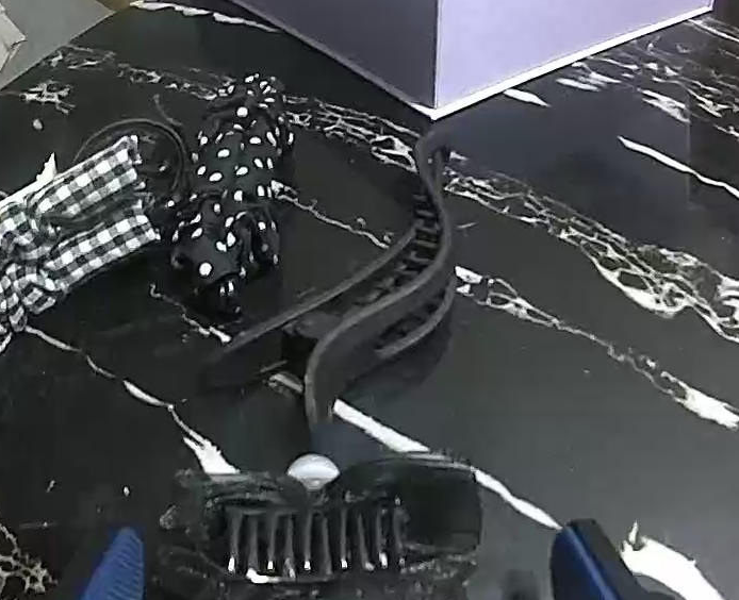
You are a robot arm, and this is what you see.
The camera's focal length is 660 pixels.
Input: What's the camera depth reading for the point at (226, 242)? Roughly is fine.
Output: 0.18 m
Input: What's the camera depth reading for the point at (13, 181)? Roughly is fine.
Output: 0.23 m
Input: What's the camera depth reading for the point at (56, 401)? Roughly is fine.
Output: 0.17 m
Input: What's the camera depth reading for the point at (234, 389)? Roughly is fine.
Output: 0.17 m
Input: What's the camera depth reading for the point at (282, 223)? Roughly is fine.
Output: 0.21 m
